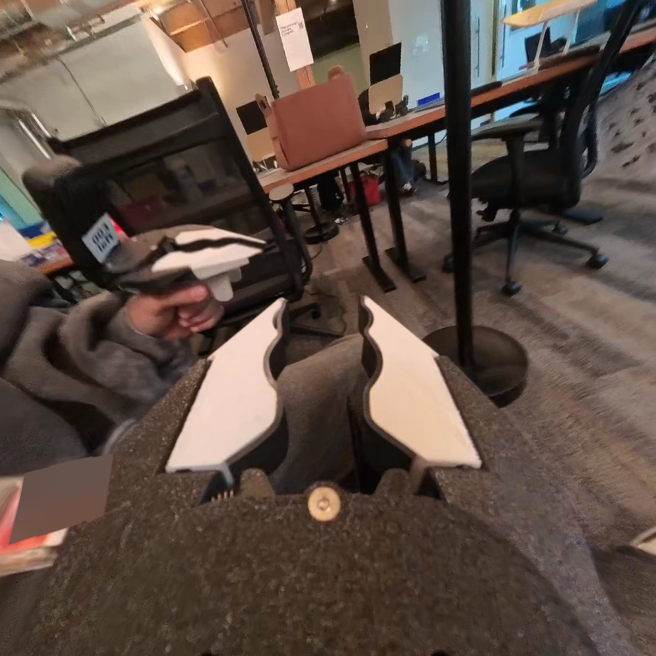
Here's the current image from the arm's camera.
> What is the true 3D distance from the point at (554, 279) to the point at (158, 164)?
168cm
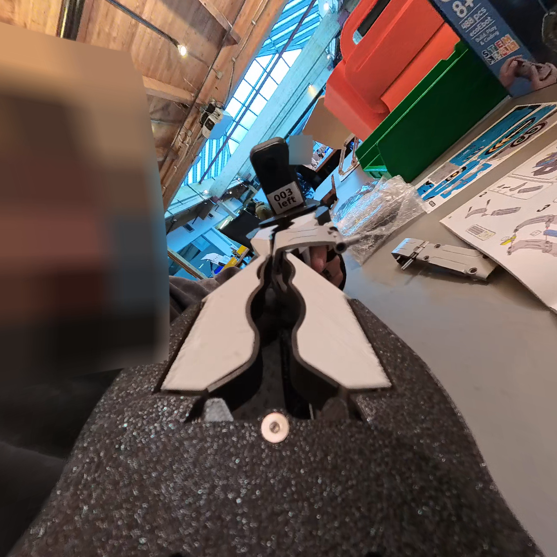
> What is the true 3D distance from the point at (17, 539) to the point at (421, 13)?
98cm
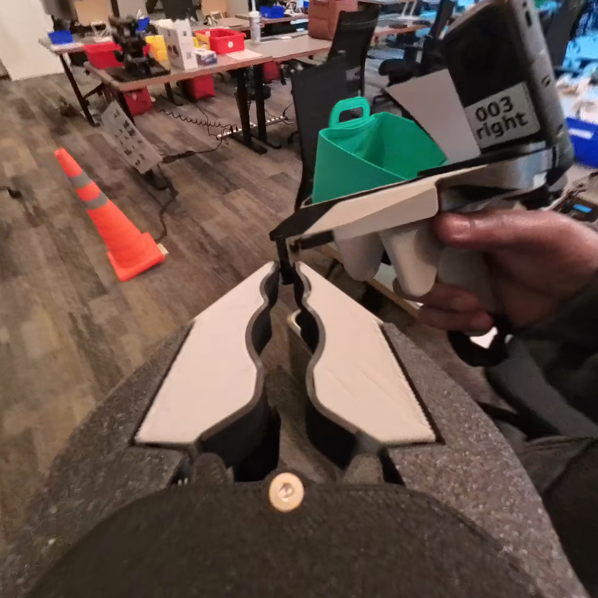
> What is the true 3D distance from the point at (102, 207) to the point at (277, 396)?
134cm
